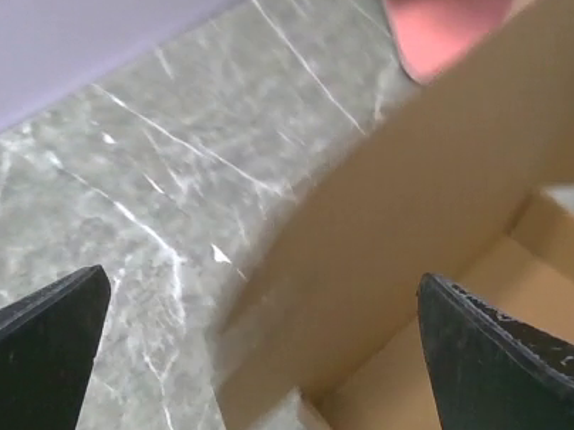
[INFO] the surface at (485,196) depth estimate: 14.4 inches.
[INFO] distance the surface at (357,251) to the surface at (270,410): 5.8 inches.
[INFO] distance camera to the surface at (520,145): 13.3 inches.
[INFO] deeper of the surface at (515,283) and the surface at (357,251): The surface at (515,283).
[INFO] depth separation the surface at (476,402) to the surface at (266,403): 9.6 inches.
